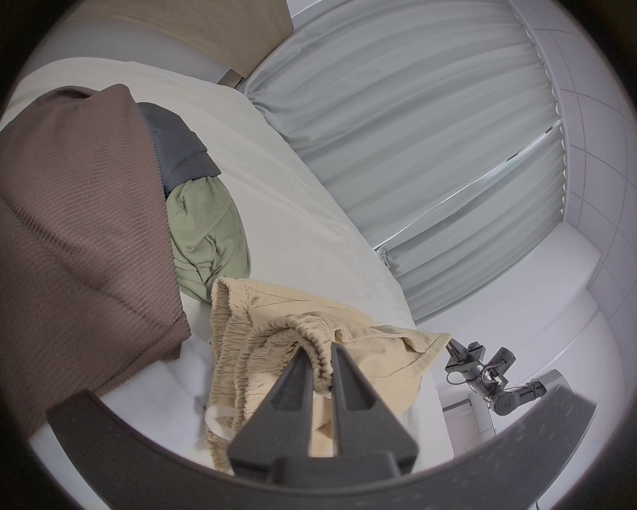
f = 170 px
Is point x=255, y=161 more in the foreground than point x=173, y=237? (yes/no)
No
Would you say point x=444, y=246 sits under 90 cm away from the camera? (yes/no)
No
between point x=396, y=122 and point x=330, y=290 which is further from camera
point x=396, y=122
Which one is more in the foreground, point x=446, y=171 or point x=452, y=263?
point x=446, y=171
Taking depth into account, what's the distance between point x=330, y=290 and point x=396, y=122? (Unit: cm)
104.6
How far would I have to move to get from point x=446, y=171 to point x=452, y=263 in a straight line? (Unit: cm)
91.1
